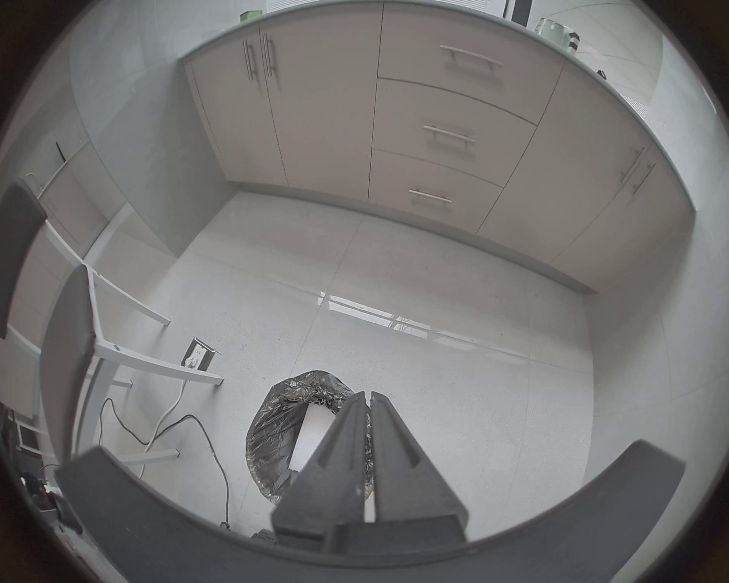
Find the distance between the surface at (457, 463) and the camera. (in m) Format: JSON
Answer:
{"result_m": 0.431}
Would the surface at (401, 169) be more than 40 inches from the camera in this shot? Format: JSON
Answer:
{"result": false}
